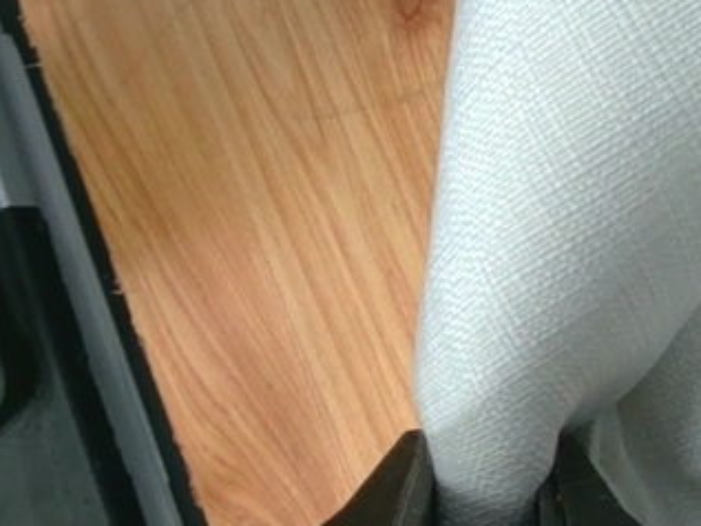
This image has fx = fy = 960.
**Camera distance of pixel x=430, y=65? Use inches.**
Close to 6.7in.

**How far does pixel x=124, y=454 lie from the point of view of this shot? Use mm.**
It's about 266mm away.

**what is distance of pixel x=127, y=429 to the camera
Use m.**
I'd estimate 0.264m.

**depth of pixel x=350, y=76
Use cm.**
That's 18.4cm.

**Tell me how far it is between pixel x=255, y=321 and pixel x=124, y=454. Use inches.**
Around 3.2in.

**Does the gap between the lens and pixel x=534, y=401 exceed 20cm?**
No

